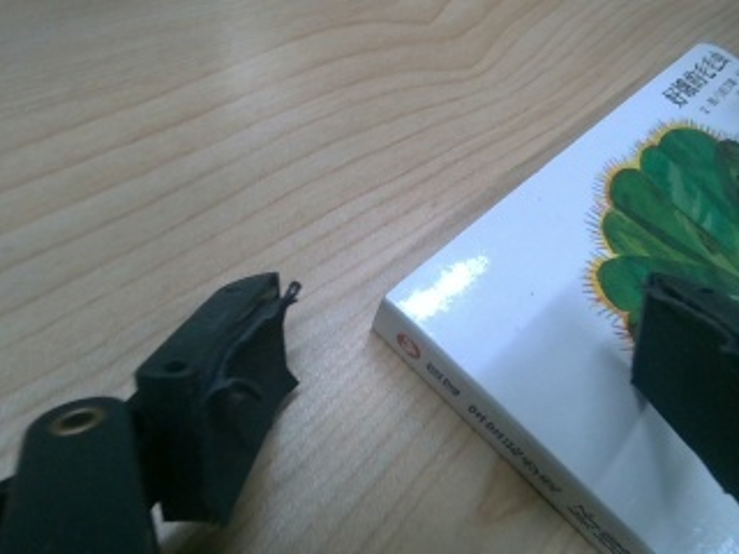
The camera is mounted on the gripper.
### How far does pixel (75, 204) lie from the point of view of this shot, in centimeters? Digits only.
12.0

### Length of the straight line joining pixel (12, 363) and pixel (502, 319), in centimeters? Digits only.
9.7

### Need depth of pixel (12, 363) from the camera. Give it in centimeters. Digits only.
10.1

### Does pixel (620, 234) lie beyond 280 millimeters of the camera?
no

